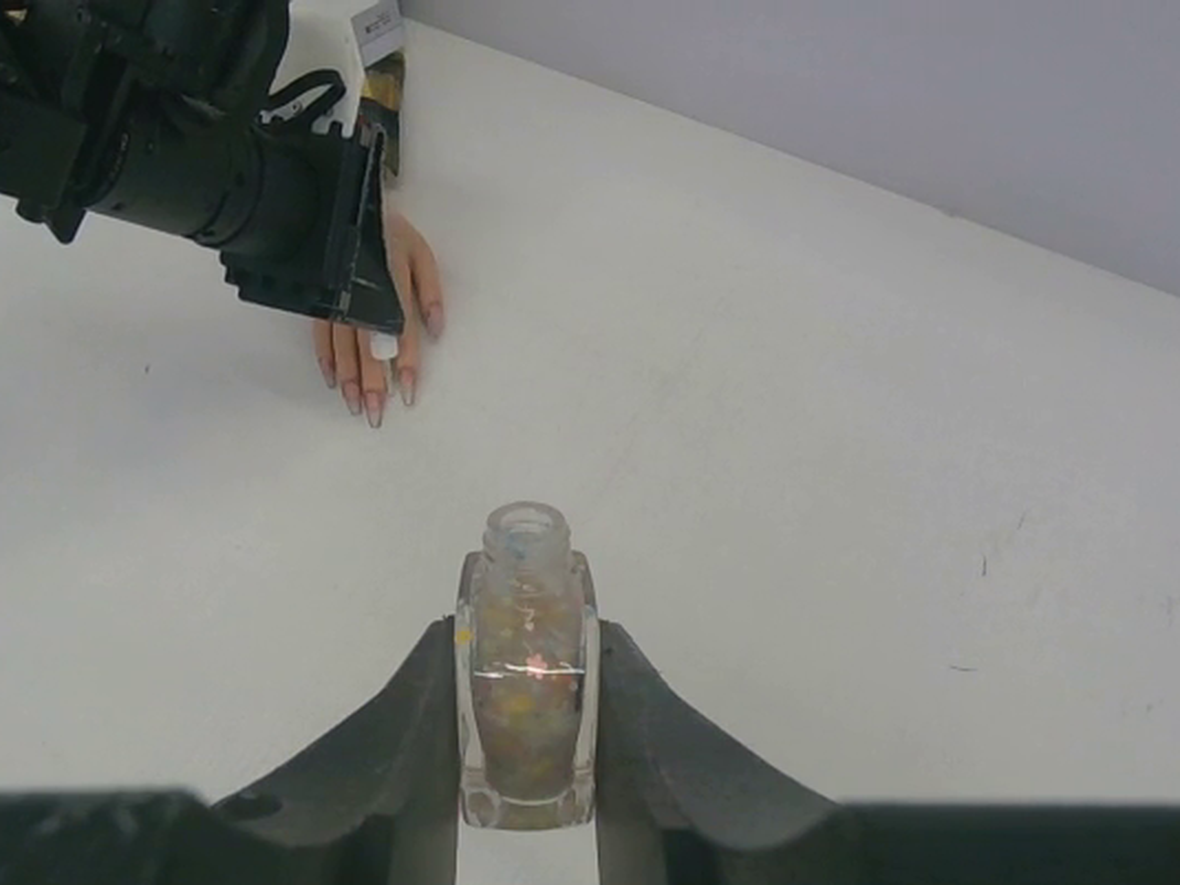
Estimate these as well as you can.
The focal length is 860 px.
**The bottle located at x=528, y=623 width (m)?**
It measures about 0.02 meters.

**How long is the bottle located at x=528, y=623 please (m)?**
Looks like 0.05 meters.

